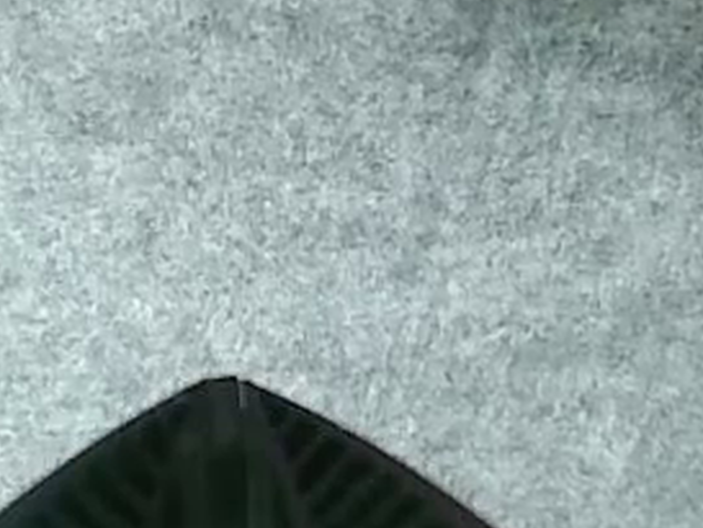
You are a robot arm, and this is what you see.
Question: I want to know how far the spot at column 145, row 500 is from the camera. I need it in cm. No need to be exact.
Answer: Depth: 11 centimetres.

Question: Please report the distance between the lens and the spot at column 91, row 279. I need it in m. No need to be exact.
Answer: Depth: 0.22 metres.

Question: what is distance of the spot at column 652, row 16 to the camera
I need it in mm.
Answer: I'd say 204 millimetres.

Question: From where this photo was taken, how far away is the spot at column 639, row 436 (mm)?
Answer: About 230 millimetres.

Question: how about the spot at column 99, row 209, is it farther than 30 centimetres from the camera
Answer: No

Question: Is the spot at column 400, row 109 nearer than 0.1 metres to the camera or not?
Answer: No

